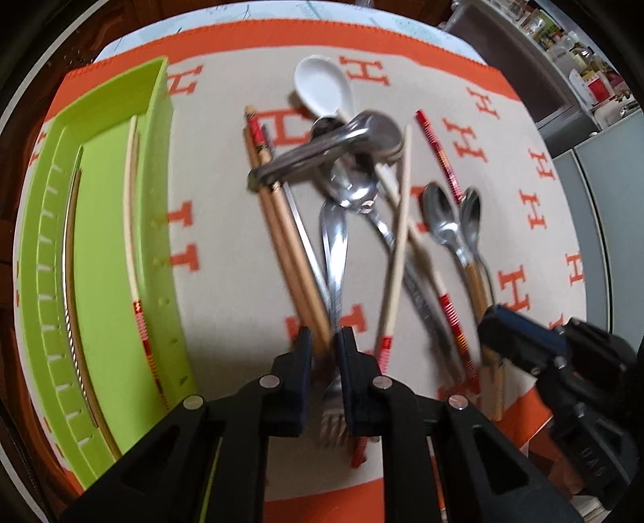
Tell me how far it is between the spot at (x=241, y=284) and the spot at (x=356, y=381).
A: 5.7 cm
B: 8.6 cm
B
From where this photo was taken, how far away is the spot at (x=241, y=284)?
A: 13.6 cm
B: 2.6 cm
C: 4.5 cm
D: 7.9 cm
A
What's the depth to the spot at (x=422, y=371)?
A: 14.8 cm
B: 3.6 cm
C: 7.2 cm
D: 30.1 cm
A
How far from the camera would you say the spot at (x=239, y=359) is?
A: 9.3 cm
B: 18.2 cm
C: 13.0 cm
C
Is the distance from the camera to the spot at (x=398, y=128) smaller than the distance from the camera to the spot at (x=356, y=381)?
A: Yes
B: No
B
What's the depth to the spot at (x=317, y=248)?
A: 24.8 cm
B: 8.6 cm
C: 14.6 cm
C
